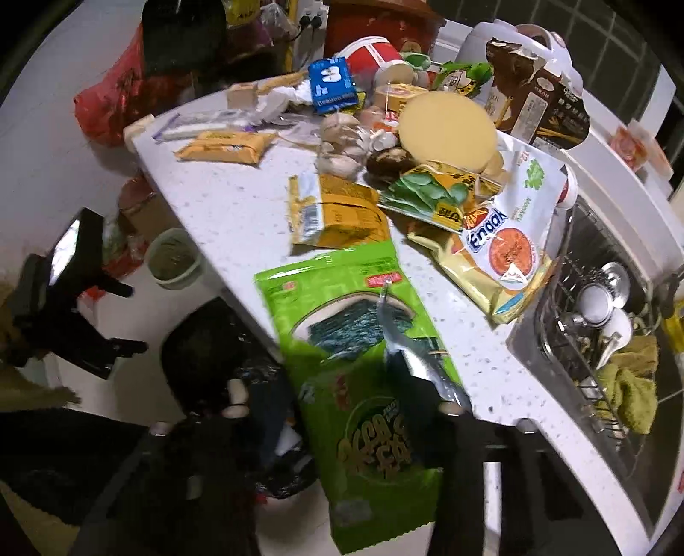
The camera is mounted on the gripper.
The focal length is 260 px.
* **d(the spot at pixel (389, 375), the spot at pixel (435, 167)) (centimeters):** 16.1
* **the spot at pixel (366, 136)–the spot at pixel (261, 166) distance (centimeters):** 9.1
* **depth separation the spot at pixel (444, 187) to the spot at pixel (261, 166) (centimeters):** 5.1
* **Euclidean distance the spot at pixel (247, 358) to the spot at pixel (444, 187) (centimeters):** 47.3
